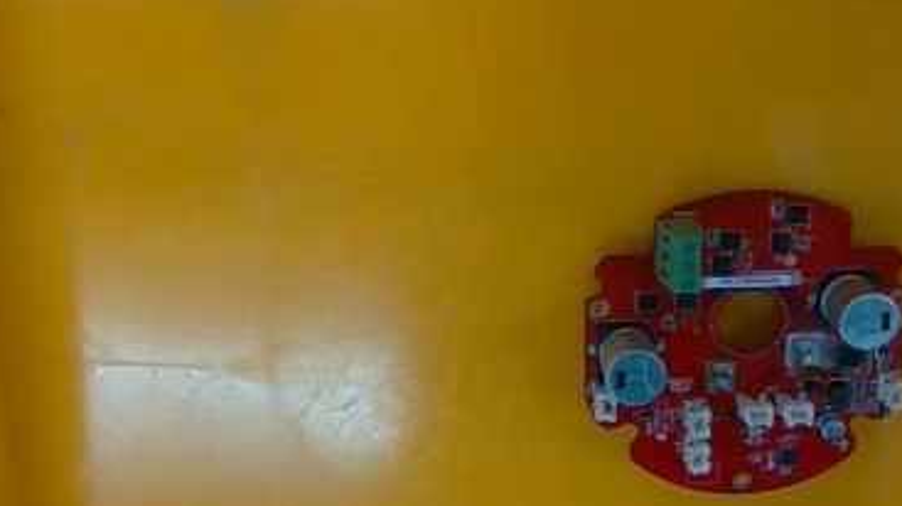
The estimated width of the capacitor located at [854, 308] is 2.1 cm.
